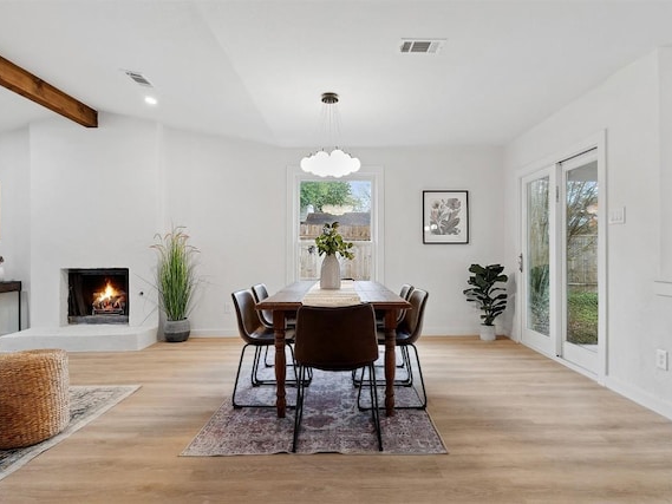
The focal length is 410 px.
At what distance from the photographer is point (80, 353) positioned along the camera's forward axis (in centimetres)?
451

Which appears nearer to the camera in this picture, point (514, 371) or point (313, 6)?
point (313, 6)

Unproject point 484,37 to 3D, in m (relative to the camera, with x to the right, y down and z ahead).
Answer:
(0.97, -1.41, 2.71)

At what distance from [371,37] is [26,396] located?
9.95 feet

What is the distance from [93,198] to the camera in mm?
5021

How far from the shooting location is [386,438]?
2.38 m

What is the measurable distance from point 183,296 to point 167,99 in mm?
2303

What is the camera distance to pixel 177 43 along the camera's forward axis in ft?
10.1

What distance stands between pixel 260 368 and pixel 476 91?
3198 millimetres

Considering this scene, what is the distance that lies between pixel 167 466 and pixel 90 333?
3.27 m

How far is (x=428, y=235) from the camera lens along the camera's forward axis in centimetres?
549

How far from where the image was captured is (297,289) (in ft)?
11.1

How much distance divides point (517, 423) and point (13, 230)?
6.04 m

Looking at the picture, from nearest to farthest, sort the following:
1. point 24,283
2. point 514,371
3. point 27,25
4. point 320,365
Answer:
point 320,365, point 27,25, point 514,371, point 24,283

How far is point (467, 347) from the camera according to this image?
474 centimetres

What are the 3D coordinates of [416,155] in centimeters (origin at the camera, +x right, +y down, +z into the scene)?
(107, -129, 551)

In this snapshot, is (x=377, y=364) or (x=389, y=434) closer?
(x=389, y=434)

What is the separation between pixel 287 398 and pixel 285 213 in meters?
2.86

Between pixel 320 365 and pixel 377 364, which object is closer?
pixel 320 365

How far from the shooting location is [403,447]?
2.26m

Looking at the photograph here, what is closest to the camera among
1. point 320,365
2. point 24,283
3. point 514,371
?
point 320,365

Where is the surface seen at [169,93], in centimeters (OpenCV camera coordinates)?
(-168, -159, 413)

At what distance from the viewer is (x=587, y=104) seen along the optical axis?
3567 millimetres
